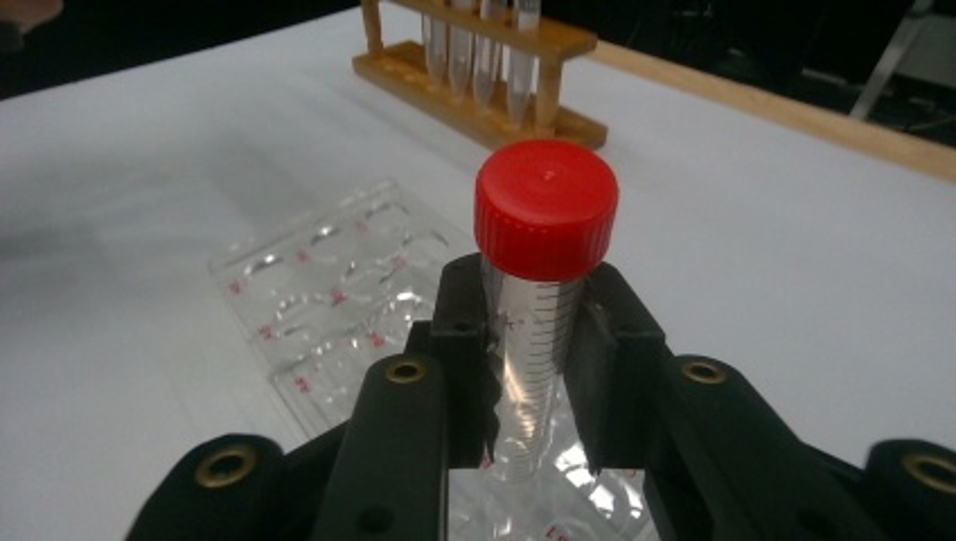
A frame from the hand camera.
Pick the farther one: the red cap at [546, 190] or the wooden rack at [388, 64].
The wooden rack is the farther one.

